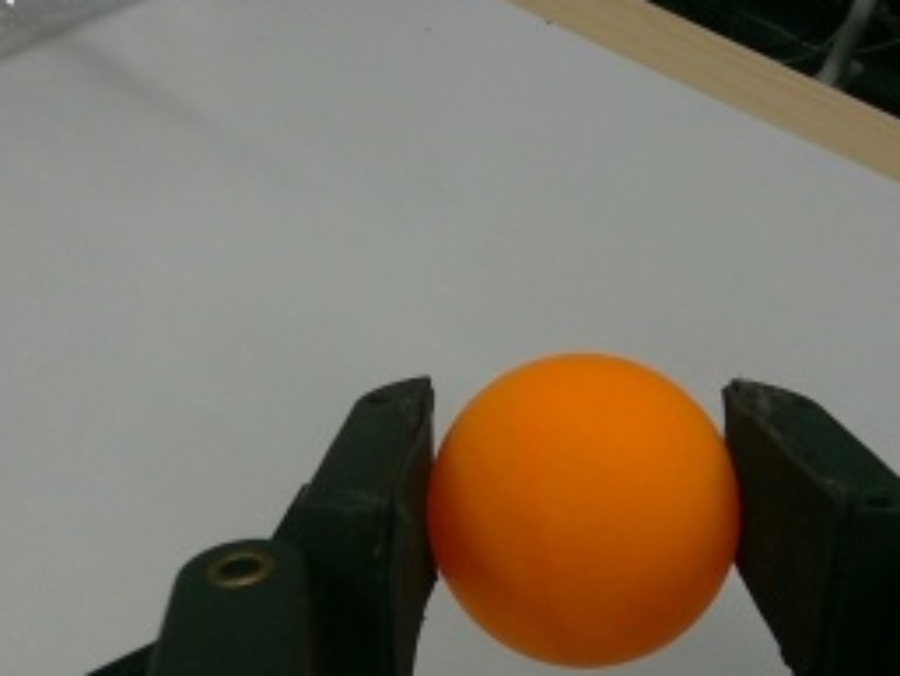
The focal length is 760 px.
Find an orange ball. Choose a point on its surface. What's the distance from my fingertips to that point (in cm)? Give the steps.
Where the fingertips would meet: pixel (577, 453), depth ≈ 11.2 cm
Orange ball: pixel (583, 513), depth ≈ 8.0 cm
Ahead = object depth − fingertip depth = 8.0 − 11.2 = -3.2 cm
Right of the fingertips ≈ -0.2 cm
Down from the fingertips ≈ 0.4 cm
Straight-line distance = √(ahead² + right² + down²) = √((-3.2)² + (-0.2)² + 0.4²) = 3.2 cm
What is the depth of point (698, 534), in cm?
8.3
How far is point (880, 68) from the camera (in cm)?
158.1
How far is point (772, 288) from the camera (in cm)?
26.8
